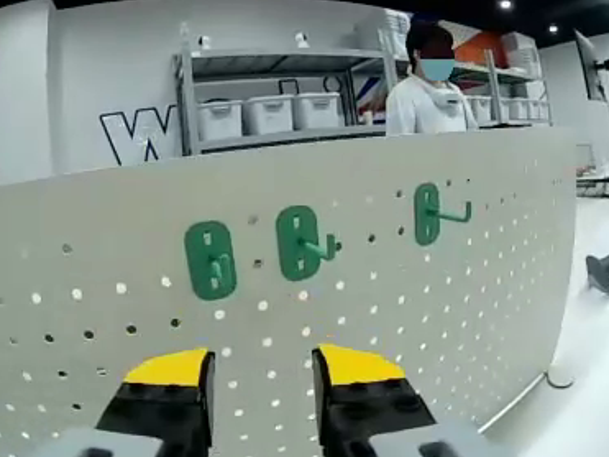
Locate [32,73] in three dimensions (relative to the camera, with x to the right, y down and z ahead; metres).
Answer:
(-1.821, -1.011, 1.627)

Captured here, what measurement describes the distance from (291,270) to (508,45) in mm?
5218

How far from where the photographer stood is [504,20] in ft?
11.936

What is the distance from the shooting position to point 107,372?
16.9 centimetres

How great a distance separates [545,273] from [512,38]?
4.980 metres

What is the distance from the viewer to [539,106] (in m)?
3.503

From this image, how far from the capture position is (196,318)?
0.609 feet

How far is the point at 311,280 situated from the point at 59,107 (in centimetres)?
263.8

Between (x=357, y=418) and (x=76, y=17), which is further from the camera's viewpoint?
(x=76, y=17)

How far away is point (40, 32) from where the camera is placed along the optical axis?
159.0 centimetres

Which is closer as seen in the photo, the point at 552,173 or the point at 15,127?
the point at 552,173

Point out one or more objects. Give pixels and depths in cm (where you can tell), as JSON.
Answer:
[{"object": "person", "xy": [425, 94]}, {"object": "white pegboard", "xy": [51, 295], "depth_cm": 15.0}]

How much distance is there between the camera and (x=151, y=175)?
0.163 metres

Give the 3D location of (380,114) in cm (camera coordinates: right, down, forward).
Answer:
(67.3, -96.4, 284.4)

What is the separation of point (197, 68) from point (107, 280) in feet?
7.269

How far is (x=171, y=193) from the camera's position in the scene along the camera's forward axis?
0.169 m

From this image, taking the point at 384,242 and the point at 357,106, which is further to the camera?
the point at 357,106

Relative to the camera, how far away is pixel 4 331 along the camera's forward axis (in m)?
0.139
